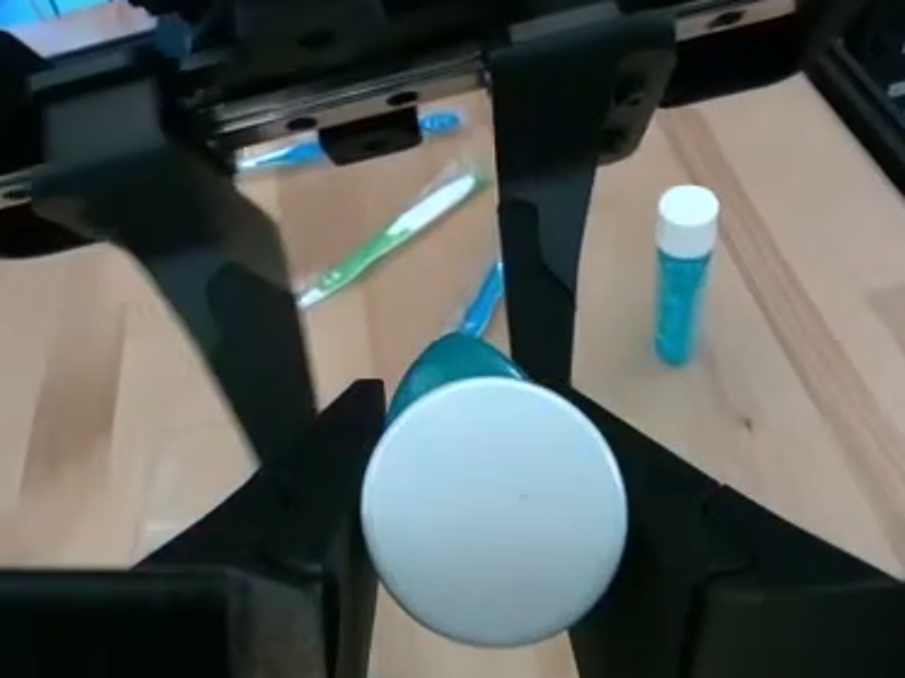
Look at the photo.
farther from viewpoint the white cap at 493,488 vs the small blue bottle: The small blue bottle
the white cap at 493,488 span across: 23 millimetres
